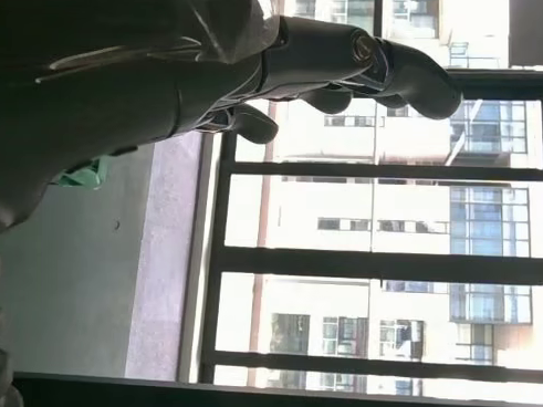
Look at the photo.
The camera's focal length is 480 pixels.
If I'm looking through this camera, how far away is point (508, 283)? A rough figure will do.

Approximately 264 centimeters.

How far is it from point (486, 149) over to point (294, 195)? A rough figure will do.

Approximately 125 centimeters.

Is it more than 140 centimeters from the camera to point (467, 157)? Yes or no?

Yes.

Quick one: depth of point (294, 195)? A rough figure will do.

Approximately 315 centimeters.

